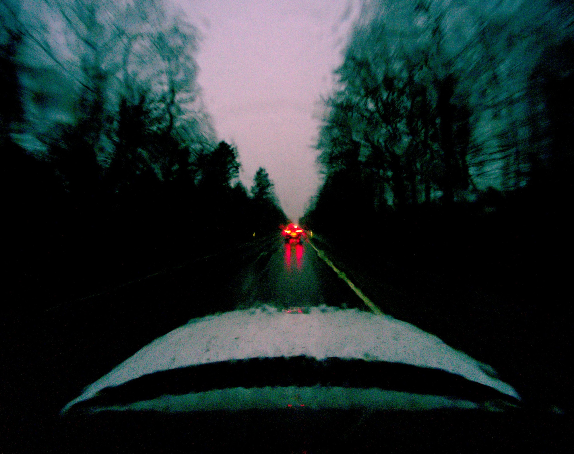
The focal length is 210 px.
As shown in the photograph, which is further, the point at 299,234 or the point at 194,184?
the point at 194,184

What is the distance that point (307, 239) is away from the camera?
21.7 m

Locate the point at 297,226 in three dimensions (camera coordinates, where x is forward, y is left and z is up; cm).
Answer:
(2165, -64, -7)

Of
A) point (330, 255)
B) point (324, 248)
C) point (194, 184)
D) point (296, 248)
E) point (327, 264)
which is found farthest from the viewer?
point (194, 184)

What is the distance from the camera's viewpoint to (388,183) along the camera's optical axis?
22.1 meters

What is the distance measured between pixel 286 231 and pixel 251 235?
1210 cm

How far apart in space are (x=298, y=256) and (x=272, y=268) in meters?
13.7

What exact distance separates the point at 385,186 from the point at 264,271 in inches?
765

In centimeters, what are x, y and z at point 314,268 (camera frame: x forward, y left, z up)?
(785, -87, -153)

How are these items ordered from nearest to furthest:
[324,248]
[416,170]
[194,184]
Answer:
[324,248], [416,170], [194,184]

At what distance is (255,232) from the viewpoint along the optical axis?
107ft

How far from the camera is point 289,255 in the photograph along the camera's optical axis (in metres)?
21.7

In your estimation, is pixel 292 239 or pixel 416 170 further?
pixel 292 239

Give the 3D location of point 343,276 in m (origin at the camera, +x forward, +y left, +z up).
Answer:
(6.62, -1.63, -1.55)

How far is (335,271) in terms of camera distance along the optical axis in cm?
765

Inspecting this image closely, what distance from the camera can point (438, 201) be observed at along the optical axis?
16.3 metres

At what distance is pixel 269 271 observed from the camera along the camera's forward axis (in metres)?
7.47

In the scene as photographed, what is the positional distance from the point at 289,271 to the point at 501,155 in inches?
444

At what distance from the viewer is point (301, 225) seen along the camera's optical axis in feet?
71.0

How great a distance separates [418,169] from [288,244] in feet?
42.2

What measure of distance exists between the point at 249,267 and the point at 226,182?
744 inches

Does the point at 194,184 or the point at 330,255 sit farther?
the point at 194,184

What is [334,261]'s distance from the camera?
9631 mm
